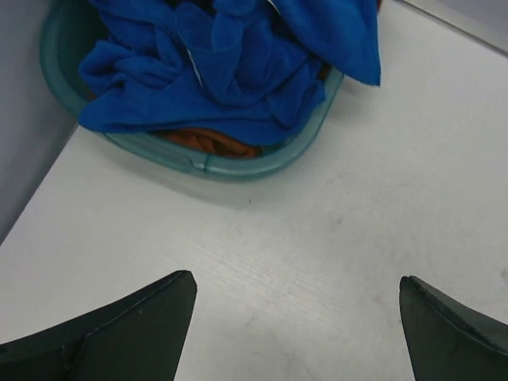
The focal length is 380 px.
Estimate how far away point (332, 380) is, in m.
0.376
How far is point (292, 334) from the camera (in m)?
0.380
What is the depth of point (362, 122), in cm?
43.4
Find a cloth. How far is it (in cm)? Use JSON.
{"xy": [229, 72], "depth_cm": 28.2}
